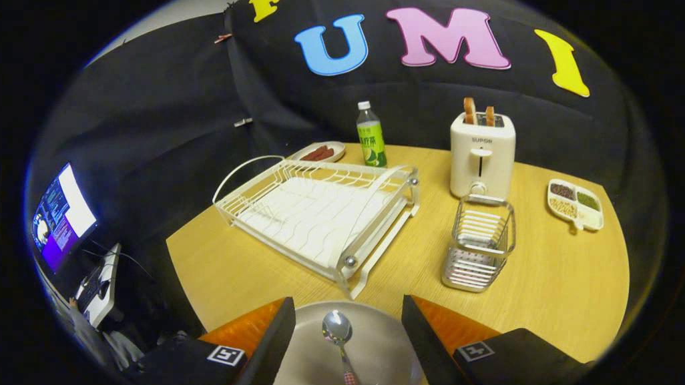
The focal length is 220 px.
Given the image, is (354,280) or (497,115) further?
(497,115)

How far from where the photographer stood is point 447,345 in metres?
0.064

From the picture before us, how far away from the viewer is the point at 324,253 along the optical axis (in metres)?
0.347

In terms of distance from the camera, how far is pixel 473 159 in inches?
12.96

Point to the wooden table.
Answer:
[558,287]

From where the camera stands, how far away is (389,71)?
1.991ft

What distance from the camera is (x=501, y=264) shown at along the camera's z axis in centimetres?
17.1

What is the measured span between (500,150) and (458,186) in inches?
4.81

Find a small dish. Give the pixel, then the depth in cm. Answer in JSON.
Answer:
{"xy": [320, 152], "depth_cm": 74.3}

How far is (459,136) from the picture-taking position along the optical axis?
32.9 cm

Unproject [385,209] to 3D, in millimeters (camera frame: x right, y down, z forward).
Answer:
(62, 27, 309)

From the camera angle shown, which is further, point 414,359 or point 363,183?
point 363,183

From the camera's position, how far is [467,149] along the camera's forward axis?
0.328 meters

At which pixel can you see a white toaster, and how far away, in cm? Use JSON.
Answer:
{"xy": [483, 154], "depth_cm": 29.7}

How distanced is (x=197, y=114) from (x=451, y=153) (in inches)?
42.56

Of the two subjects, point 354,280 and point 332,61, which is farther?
point 332,61

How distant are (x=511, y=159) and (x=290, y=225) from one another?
44.5 centimetres

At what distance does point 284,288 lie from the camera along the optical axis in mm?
298

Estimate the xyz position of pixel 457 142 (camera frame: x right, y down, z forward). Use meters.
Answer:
(0.198, -0.106, 0.337)

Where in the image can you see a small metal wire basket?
(479, 241)

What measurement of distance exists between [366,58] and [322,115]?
0.343m

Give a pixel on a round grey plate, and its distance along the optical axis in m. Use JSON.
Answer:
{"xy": [384, 367], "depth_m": 0.149}

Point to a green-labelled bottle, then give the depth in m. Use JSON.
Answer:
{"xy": [371, 135], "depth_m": 0.509}
